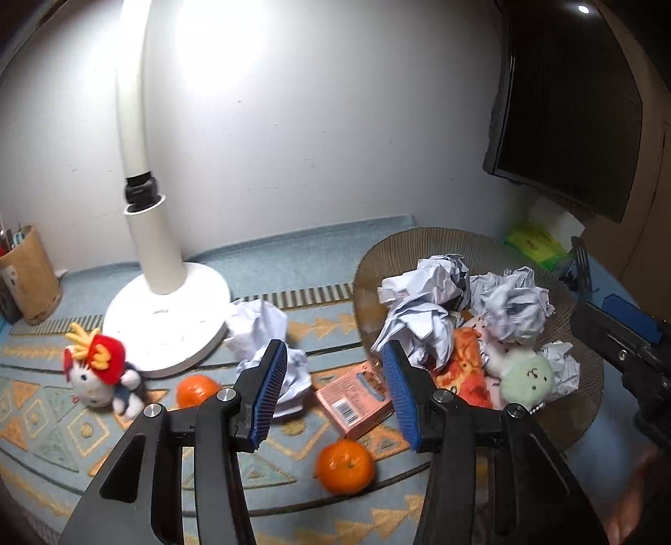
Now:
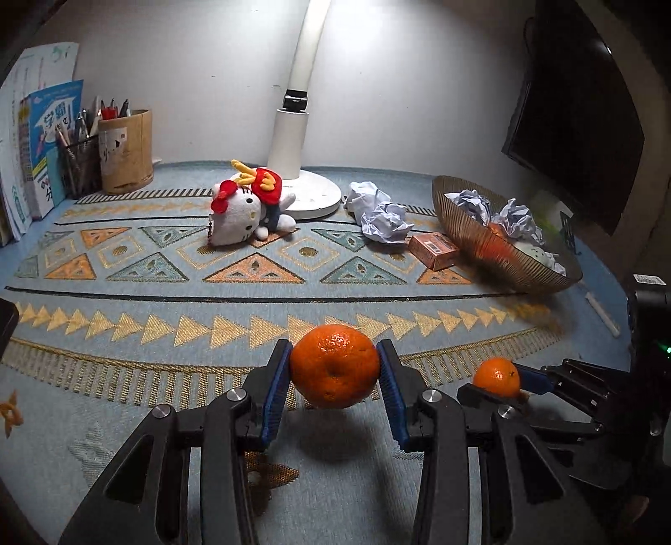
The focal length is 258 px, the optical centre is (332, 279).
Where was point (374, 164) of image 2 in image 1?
[294, 227]
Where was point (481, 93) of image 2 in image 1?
[442, 82]
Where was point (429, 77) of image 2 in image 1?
[352, 75]
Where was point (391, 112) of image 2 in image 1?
[300, 146]
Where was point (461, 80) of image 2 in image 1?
[407, 68]
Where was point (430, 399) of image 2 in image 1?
on the gripper
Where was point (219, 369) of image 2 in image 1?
out of view
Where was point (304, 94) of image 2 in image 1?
[147, 177]
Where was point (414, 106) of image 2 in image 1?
[337, 127]
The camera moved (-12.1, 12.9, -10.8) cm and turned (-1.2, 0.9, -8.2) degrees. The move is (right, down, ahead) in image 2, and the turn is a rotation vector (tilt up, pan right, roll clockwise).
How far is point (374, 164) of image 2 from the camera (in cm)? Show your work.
In image 1: (294, 227)
Lens distortion: too large to triangulate
Estimated depth ≈ 43.9 cm
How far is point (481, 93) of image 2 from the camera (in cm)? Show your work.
In image 1: (442, 82)
Lens distortion: too large to triangulate
Estimated depth ≈ 35.5 cm
